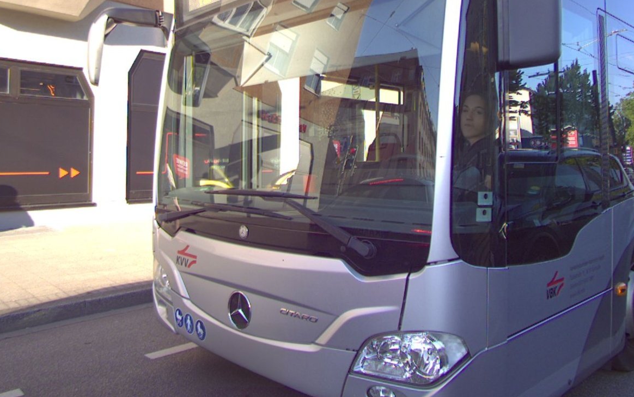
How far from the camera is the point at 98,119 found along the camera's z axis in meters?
9.10

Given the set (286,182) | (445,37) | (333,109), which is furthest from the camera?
(333,109)

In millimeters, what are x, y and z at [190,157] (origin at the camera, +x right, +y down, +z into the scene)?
(-972, -301, 4058)

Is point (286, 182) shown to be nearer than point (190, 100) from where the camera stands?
Yes

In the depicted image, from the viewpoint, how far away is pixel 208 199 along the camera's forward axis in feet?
10.6

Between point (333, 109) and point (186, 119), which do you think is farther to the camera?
point (186, 119)

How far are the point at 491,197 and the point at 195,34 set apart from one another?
220 cm

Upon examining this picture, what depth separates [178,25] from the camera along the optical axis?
3836 mm

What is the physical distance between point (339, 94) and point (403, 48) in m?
1.08

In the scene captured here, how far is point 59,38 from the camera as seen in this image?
8792mm

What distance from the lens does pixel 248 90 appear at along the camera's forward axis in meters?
4.58

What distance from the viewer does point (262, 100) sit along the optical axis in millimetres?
4707

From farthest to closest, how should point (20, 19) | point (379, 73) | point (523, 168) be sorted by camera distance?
1. point (20, 19)
2. point (379, 73)
3. point (523, 168)

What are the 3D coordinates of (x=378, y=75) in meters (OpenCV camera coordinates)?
(0.67, -1.29, 6.00)

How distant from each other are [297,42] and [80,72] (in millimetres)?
7413

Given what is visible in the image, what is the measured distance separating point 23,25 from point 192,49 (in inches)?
241

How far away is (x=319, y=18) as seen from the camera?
3.08 metres

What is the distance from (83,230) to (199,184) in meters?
5.64

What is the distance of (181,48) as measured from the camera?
3875mm

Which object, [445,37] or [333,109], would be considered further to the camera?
[333,109]

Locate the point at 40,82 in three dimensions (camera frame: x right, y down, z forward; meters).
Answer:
(-7.84, -3.13, 14.20)

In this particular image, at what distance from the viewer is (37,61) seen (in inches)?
338

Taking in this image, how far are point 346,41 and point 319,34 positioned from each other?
243 mm
